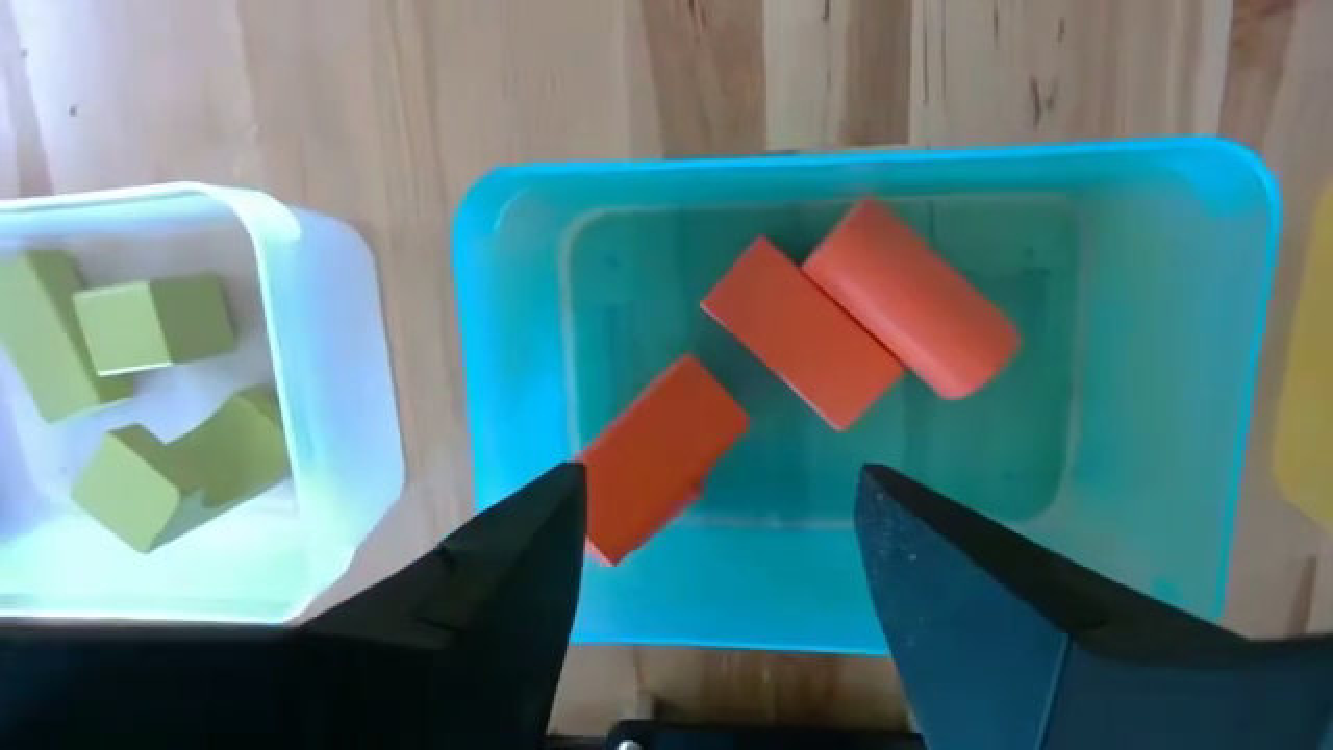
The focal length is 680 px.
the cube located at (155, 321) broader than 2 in no
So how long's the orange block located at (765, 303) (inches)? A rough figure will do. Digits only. 2
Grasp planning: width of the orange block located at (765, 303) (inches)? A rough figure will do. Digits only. 1
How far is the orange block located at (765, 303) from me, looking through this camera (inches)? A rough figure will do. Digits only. 8
